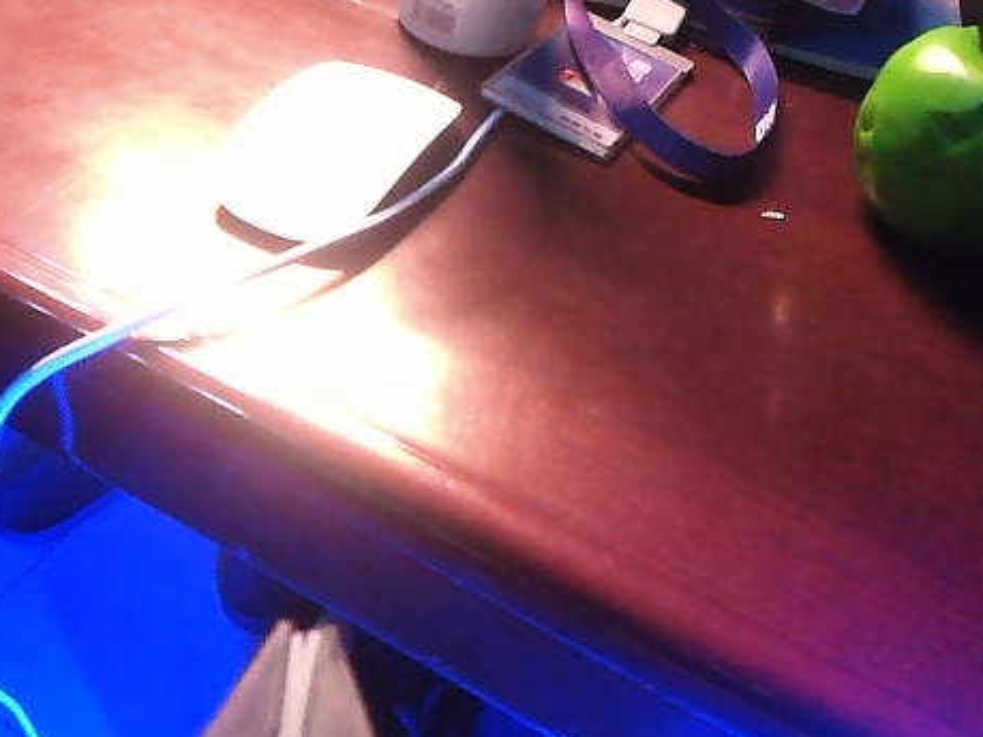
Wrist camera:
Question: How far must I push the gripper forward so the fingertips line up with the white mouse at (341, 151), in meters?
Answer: Approx. 0.238 meters.

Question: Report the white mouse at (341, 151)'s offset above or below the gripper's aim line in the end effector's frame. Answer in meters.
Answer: The TCP, moving up or down in the gripper frame to center on the white mouse at (341, 151), needs to go 0.049 meters down.

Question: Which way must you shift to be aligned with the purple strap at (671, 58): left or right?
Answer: The purple strap at (671, 58)? right.

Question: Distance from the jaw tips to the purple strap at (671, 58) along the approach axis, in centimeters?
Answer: It's 36.6 centimeters.

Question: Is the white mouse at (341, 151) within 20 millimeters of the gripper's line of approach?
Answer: no

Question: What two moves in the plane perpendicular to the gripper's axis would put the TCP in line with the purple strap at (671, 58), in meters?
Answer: It's 0.129 meters right and 0.058 meters down in the gripper's frame.

